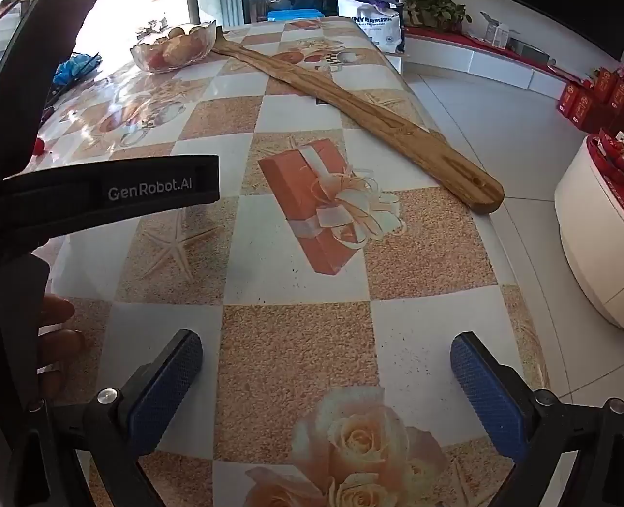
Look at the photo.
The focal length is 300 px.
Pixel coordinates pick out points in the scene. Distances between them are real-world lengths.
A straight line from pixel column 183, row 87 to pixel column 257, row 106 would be 4.5 inches long.
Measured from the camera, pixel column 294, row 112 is 8.5 inches away.
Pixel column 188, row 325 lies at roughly 4.7 inches from the camera.
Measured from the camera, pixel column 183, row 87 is 10.4 inches away.
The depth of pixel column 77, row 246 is 5.7 inches.
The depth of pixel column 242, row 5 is 47.0 inches.
